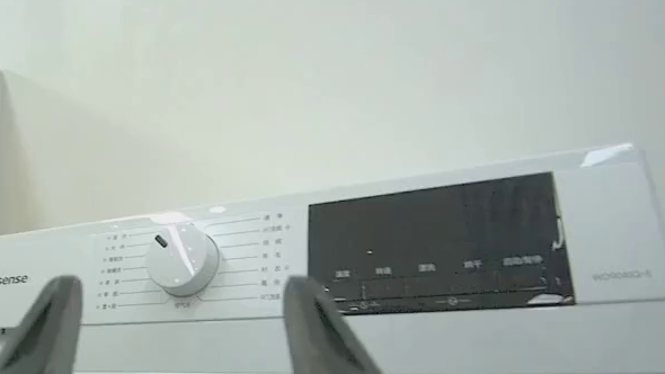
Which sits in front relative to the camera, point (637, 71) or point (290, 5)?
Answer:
Point (637, 71)
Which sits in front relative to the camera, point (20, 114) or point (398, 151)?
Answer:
Point (398, 151)
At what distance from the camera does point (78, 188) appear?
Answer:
950 mm
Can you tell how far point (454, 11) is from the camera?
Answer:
857 mm
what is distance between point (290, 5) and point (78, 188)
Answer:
478 mm
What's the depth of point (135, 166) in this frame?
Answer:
929 mm
